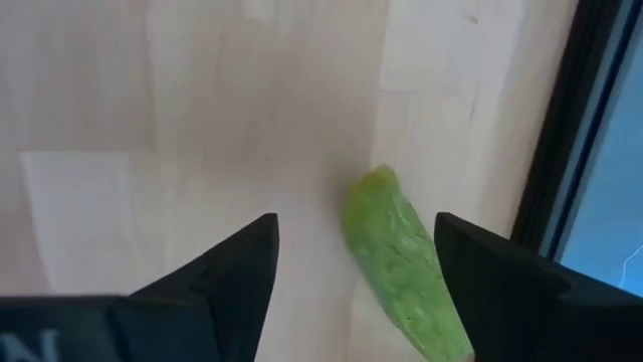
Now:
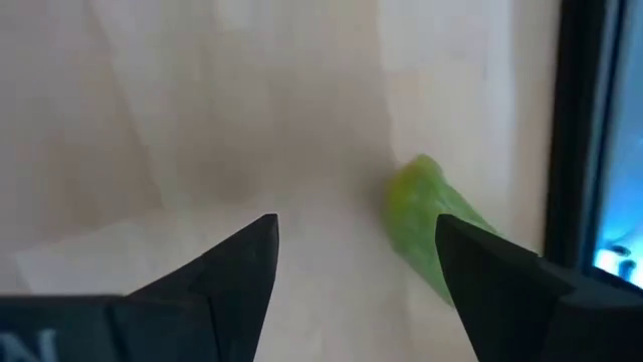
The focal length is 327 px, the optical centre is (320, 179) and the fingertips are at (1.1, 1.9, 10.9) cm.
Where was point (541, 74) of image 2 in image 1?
[526, 125]
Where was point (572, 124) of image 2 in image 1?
[546, 175]
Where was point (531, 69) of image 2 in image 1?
[518, 118]
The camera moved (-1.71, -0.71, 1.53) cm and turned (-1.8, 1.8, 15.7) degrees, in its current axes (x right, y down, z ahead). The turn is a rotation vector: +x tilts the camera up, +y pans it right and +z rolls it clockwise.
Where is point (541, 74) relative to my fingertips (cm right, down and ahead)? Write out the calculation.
Match in image 1: (526, 125)
Lens distortion: small
With the camera's turn undone = (526, 125) rotated by (1.8, -1.8, -15.7) degrees = (490, 64)
Parallax in x = 490 - 541 = -51 px
Pixels from centre = 490 - 320 = 170 px
Depth = (focal length * move right - pixels from centre * move ahead) / parallax = (327 * (-1.71) - 170 * 1.53) / (-51) = (-559.17 - 260.1) / (-51) = -819.27 / (-51) = 16.1 cm
Right of the camera = (x - centre x) * depth / focal length = (541 - 320) * 16.1 / 327 = 10.9 cm
Down from the camera = (y - centre y) * depth / focal length = (74 - 179) * 16.1 / 327 = -5.2 cm
Offset = (right, down, depth) - fingertips = (10.9, -5.2, 16.1) - (1.1, 1.9, 10.9) = (9.8, -7.1, 5.2) cm
Between the fingers? no
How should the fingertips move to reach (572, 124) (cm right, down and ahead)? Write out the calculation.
Match in image 1: (546, 175)
Lens distortion: small
With the camera's turn undone = (546, 175) rotated by (1.8, -1.8, -15.7) degrees = (521, 106)
Parallax in x = 521 - 572 = -51 px
Pixels from centre = 521 - 320 = 201 px
Depth = (focal length * move right - pixels from centre * move ahead) / parallax = (327 * (-1.71) - 201 * 1.53) / (-51) = (-559.17 - 307.53) / (-51) = -866.7 / (-51) = 17.0 cm
Right of the camera ≈ 13.3 cm
Down from the camera ≈ -2.9 cm
Offset = (right, down, depth) - fingertips = (13.3, -2.9, 17.0) - (1.1, 1.9, 10.9) = (12.2, -4.8, 6.1) cm
Between the fingers? no
